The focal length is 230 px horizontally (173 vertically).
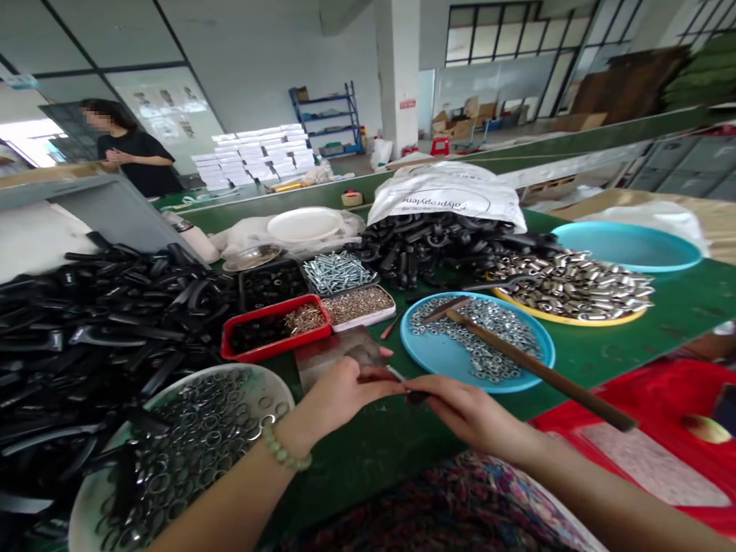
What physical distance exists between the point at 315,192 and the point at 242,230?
4.831 feet

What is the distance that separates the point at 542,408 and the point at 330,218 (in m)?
0.830

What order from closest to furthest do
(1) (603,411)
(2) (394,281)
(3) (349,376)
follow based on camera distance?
(3) (349,376) → (1) (603,411) → (2) (394,281)

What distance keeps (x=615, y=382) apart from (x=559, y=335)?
1.802ft

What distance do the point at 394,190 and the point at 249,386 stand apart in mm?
703

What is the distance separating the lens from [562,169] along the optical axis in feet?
4.906

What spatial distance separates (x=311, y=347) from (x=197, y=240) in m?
0.648

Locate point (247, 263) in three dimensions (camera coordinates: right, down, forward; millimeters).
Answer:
(-403, -56, 756)

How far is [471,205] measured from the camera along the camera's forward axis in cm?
60.5

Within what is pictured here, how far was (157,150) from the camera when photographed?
1.757 m

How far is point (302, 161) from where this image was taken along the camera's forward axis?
2.068 m

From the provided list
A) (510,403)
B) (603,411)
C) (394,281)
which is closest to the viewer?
(603,411)

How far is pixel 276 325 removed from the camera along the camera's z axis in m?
0.473

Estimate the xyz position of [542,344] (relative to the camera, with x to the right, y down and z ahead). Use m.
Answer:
(0.298, 0.155, 0.426)

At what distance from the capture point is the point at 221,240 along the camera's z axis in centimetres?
82.9

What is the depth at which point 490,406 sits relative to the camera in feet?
0.829

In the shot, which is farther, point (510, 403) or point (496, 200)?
point (496, 200)

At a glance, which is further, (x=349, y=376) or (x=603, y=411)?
(x=603, y=411)

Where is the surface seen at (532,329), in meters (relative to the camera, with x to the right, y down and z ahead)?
(0.300, 0.129, 0.452)

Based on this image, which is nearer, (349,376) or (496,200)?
(349,376)

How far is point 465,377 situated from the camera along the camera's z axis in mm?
393

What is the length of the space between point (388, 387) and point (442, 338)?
23.0 centimetres

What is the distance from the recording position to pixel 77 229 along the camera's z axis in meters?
0.527
